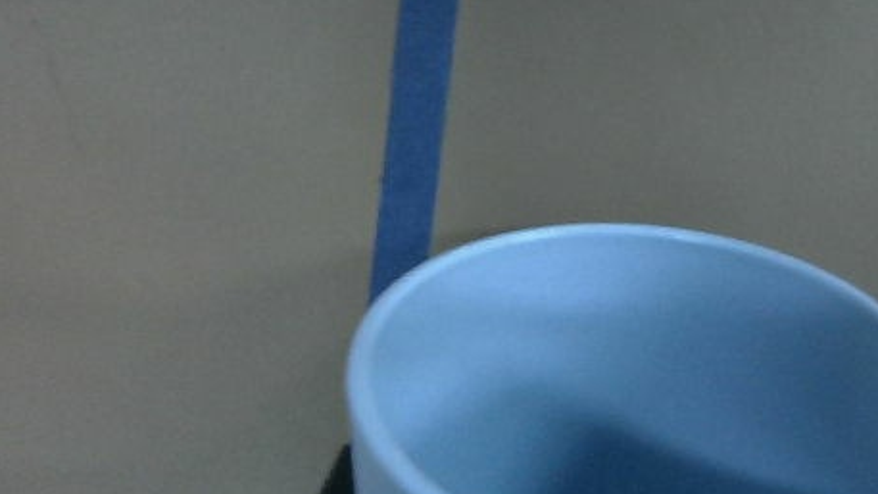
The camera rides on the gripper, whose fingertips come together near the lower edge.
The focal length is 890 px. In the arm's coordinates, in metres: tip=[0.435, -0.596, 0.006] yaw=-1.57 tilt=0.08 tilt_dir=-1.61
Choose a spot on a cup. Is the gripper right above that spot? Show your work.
Cup: pixel (702, 416)
Where the gripper would land: (617, 470)
Offset right in the picture ≈ 0.015 m
Offset up in the picture ≈ 0.011 m
Picture right, in the arm's axes = (cos(yaw), sin(yaw)) = (cos(-1.57), sin(-1.57)) = (0.001, -1.000)
Picture up, in the arm's axes = (-sin(yaw), cos(yaw)) = (1.000, 0.001)
Move = offset right × picture right + offset up × picture up = 0.015 × (0.001, -1.000) + 0.011 × (1.000, 0.001) = (0.011, -0.015) m
Goal = tip + move = (0.435, -0.596) + (0.011, -0.015) = (0.446, -0.611) m
Distance to move = √(0.011² + (-0.015)²) = 0.019 m
Lined up (within 0.02 m)? 0.019 < 0.02, so yes
